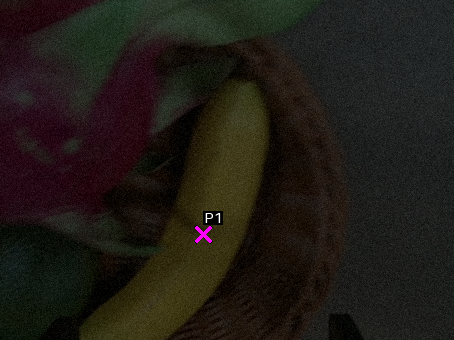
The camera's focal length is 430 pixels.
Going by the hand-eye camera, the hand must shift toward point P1 up.
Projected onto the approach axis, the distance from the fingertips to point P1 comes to 0.07 meters.
